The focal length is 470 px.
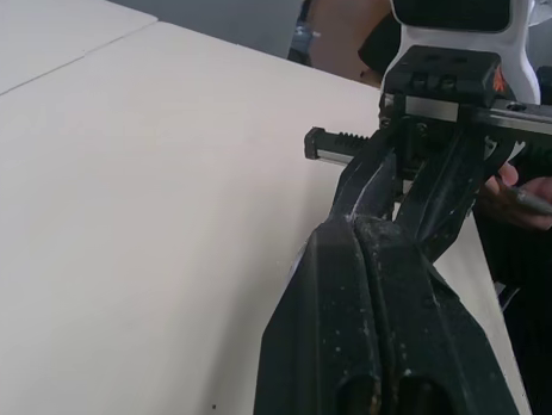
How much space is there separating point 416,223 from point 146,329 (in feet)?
0.484

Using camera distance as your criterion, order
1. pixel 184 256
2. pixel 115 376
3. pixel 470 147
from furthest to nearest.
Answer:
pixel 184 256
pixel 115 376
pixel 470 147

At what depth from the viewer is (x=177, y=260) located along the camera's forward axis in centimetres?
25.9

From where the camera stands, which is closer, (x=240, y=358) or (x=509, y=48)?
(x=509, y=48)

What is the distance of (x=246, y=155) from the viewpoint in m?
0.357

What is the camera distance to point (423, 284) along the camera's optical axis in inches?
2.67

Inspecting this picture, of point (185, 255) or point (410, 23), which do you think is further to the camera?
point (185, 255)

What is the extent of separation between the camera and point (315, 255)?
0.245 ft

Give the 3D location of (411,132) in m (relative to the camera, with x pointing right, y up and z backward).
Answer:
(0.046, 0.026, -0.157)

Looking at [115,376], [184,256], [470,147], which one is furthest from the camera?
[184,256]

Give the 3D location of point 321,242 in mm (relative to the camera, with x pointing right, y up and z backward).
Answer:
(8, -6, -78)

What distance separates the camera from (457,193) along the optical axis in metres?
0.133

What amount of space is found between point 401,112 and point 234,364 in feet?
0.440

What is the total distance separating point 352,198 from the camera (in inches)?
5.27

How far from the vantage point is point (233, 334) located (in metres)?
0.230

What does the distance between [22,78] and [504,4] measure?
13.95 inches

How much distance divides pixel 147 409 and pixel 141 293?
5.9 cm

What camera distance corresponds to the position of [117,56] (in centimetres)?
45.1

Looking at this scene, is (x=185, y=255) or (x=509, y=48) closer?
(x=509, y=48)

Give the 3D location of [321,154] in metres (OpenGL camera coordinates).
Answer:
(0.018, 0.021, -0.186)

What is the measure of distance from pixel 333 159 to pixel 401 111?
0.038m

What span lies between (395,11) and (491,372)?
5.24 inches

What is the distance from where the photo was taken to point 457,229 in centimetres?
13.2
